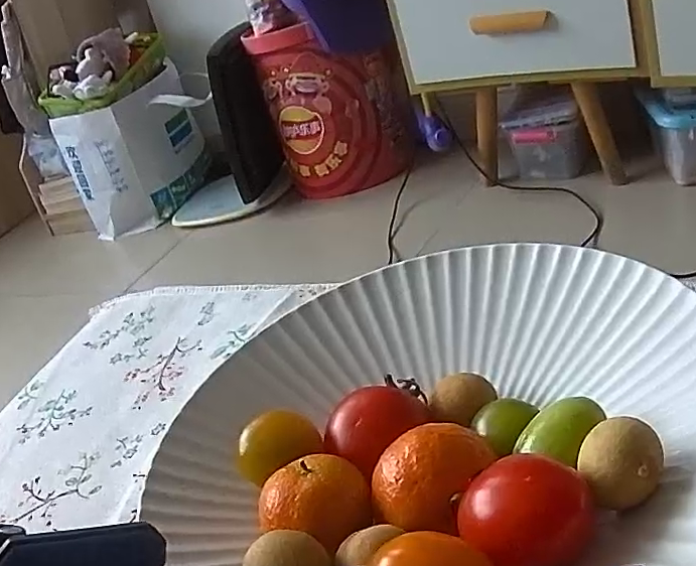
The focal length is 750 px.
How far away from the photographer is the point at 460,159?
1373 millimetres

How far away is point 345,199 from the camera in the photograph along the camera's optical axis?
1.39 meters

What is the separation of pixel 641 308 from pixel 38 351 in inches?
50.26

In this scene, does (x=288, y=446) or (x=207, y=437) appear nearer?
(x=288, y=446)

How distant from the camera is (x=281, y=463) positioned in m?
0.25

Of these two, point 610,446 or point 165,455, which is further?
point 165,455

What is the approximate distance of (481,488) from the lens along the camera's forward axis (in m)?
0.19

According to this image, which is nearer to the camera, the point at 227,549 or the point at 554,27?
the point at 227,549

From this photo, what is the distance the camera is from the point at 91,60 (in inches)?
58.08

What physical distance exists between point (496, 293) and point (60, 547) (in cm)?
19.5

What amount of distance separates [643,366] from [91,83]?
1.44 metres

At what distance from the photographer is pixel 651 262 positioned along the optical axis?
0.94 metres

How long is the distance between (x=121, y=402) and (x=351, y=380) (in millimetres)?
159

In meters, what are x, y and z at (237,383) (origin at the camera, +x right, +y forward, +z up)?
(-0.045, 0.298, -0.039)

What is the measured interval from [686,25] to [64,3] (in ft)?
4.46

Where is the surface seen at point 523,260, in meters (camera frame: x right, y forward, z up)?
(0.071, 0.303, 0.010)

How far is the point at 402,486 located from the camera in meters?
0.21

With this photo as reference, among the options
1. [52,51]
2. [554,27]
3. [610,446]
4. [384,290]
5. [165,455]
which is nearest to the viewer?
[610,446]

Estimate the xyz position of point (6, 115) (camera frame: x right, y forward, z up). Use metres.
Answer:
(-0.855, 1.699, 0.437)

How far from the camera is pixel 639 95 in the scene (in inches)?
43.28

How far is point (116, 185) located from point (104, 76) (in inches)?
9.47

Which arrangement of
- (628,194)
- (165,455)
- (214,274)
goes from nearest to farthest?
1. (165,455)
2. (628,194)
3. (214,274)

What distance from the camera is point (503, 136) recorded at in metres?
1.21
